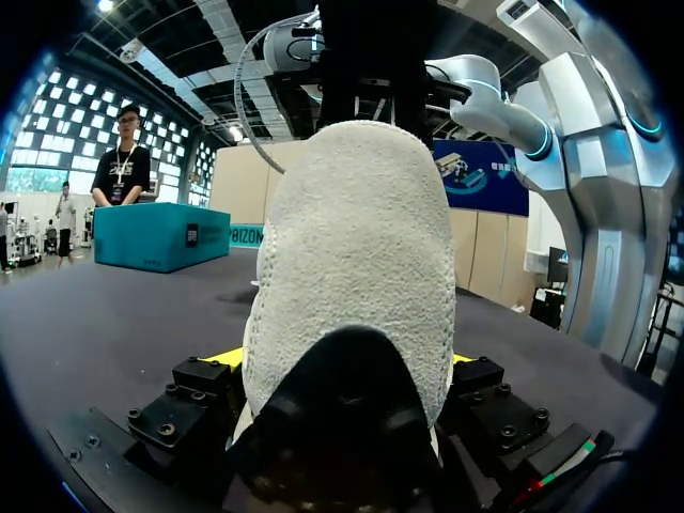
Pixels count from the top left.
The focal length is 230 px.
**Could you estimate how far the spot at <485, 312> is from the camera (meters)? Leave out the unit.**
0.295

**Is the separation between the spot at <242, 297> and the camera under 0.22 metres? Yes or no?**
No.

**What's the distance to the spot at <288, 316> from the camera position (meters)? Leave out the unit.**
0.053

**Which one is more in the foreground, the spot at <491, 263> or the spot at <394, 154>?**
spot at <394, 154>

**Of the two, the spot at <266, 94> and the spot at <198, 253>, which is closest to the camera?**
spot at <198, 253>

